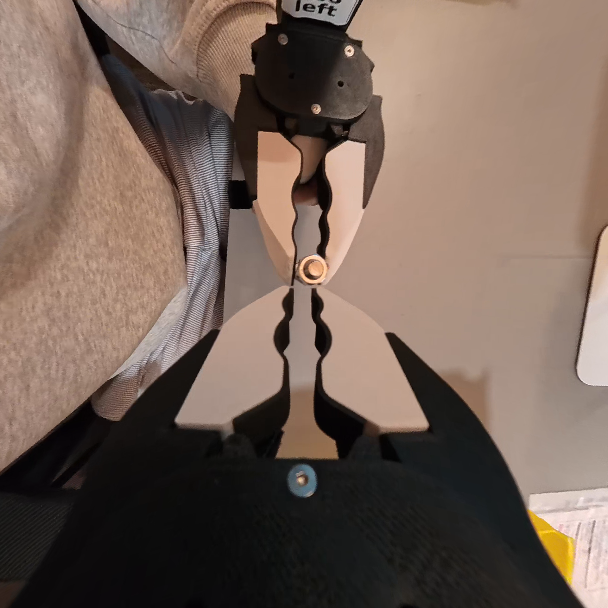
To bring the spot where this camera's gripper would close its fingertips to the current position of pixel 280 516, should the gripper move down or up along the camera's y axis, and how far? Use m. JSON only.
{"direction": "down", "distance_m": 0.045}

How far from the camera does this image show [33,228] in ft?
0.643

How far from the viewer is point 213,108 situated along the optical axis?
0.336 metres

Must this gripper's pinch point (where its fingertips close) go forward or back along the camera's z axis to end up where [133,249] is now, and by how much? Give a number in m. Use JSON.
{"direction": "forward", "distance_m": 0.097}

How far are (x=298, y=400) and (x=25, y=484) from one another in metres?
0.292

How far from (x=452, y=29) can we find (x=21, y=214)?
45.4 cm

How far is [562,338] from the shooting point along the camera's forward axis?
1.149 feet

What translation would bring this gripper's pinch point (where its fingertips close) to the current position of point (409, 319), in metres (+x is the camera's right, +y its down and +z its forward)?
(0.133, 0.027, 0.176)

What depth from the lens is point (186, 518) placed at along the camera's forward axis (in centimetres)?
4.5

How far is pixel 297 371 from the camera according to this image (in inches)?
12.20

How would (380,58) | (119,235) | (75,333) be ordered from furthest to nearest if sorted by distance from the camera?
(380,58), (119,235), (75,333)

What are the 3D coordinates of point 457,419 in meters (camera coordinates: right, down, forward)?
(0.040, 0.030, 0.067)

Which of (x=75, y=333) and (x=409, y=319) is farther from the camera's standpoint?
(x=409, y=319)

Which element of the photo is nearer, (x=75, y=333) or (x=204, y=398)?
(x=204, y=398)

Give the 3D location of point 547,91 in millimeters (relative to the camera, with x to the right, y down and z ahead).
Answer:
(297, -259, 311)

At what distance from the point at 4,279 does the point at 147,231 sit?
106 mm

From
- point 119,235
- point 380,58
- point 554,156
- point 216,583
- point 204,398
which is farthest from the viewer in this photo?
point 554,156

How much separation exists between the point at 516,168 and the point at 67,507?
62.5 cm

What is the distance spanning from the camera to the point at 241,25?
18.9cm

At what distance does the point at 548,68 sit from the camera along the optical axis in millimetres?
308

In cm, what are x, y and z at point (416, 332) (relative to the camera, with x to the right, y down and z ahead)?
(14.3, 3.6, 32.4)

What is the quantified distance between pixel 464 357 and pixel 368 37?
0.393 m

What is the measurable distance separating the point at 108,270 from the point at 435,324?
0.360 meters

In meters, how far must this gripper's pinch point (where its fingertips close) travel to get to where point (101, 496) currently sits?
0.112

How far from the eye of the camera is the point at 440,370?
1.094ft

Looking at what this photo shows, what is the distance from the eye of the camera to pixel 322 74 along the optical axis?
15.4cm

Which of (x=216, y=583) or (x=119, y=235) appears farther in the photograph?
(x=119, y=235)
